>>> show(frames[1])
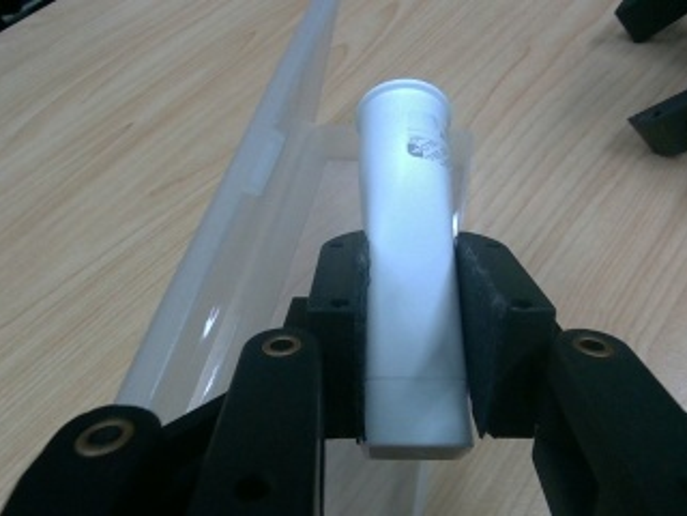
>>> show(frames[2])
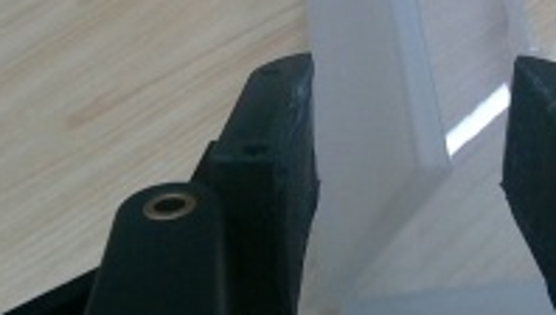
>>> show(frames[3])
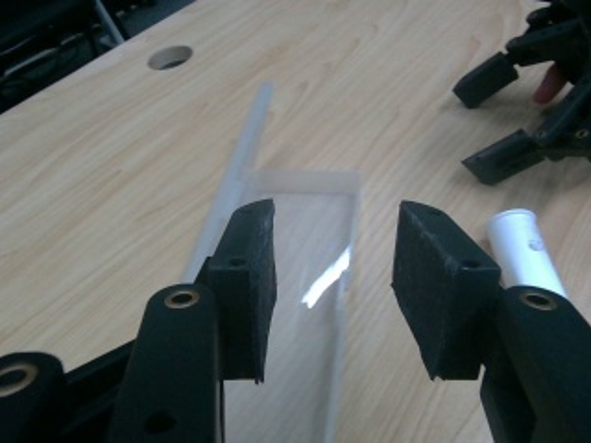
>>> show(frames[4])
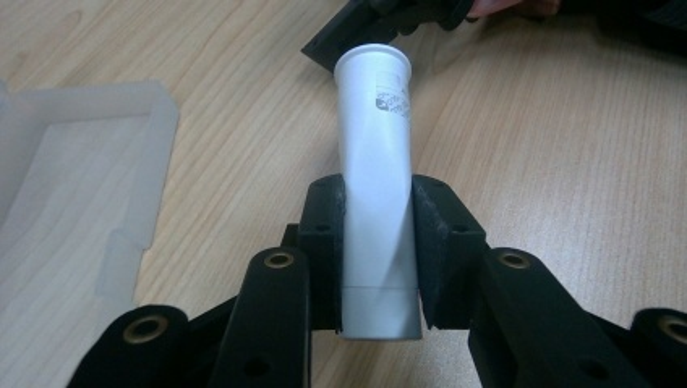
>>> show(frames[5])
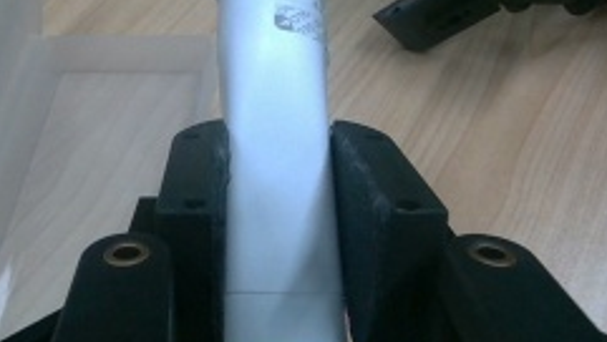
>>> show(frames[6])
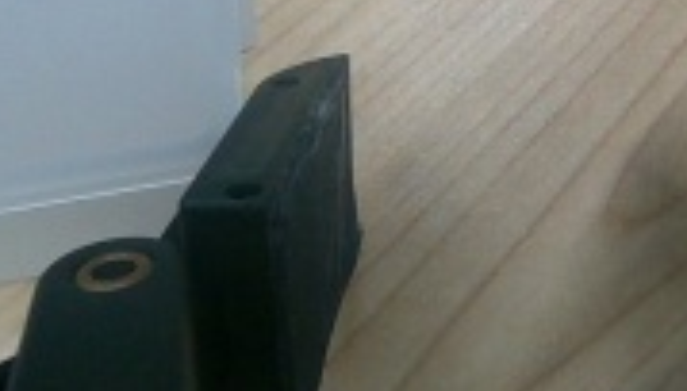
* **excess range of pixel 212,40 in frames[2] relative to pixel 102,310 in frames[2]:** 179 mm.
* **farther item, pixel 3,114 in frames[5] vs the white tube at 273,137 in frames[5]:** Pixel 3,114 in frames[5].
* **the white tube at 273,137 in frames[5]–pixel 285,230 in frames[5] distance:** 18 mm.
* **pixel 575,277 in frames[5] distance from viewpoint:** 182 mm.
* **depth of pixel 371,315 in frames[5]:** 81 mm.
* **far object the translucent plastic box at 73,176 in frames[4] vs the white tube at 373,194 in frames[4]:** The translucent plastic box.
